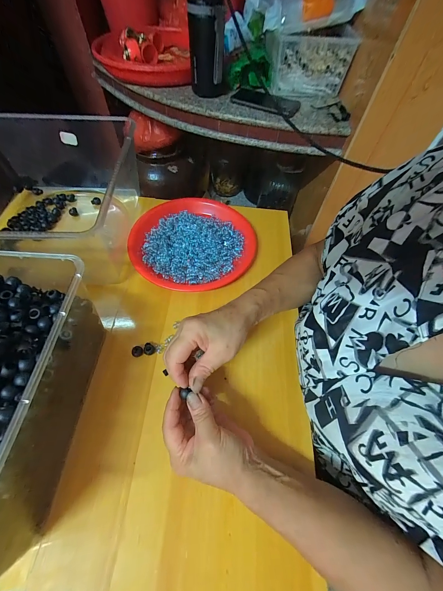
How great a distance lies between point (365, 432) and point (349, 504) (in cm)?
11.9

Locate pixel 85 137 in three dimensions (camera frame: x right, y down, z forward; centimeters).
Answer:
(-36.3, -42.0, 64.8)

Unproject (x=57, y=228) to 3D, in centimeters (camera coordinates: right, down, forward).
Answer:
(-32.9, -13.5, 48.7)

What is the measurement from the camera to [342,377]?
23.9 cm

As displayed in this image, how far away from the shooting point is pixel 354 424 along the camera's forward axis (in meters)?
0.22

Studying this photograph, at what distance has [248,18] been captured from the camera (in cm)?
69.8

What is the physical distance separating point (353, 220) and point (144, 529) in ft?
1.39

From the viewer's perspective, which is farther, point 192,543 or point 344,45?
point 344,45

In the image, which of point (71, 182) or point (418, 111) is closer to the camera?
point (418, 111)

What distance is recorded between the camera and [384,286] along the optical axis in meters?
0.21

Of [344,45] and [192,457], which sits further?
[344,45]

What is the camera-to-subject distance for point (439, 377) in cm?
19.2

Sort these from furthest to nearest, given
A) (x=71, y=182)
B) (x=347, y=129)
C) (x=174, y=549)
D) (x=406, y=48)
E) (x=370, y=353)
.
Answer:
(x=71, y=182)
(x=347, y=129)
(x=406, y=48)
(x=174, y=549)
(x=370, y=353)

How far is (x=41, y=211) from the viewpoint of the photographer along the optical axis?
49.4 cm

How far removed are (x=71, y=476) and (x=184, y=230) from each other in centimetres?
39.4

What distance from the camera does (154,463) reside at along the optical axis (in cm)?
29.1

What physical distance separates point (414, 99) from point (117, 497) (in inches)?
32.59

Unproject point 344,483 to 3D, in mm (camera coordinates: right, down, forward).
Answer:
(163, 250, 323)

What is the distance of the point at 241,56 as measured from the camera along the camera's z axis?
2.103 feet

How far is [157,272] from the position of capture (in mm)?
423

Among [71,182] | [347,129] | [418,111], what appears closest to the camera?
[418,111]

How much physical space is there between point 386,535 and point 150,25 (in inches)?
52.92

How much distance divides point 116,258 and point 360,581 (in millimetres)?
511
